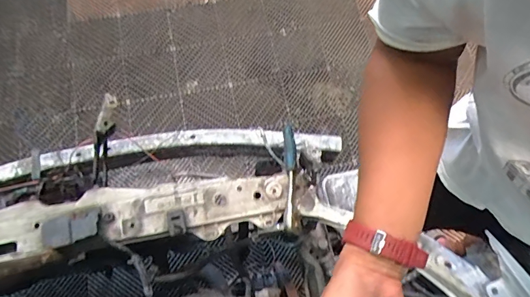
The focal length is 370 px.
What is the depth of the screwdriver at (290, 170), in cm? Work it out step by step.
Edges: (289, 125), (289, 229)
Real size across the view ≈ 19.4 cm
Size in the image = 229 − 125 = 104 px
Depth = focal length × real size / size in the image = 370 × 19.4 / 104 = 69.0 cm
